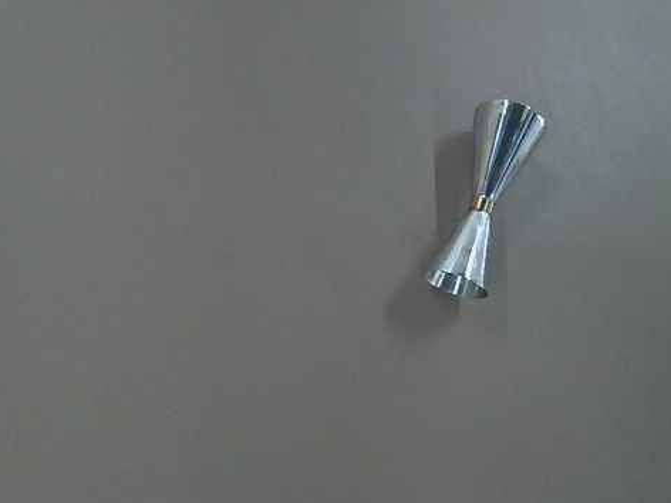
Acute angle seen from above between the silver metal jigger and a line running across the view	73°
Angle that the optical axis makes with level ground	72°
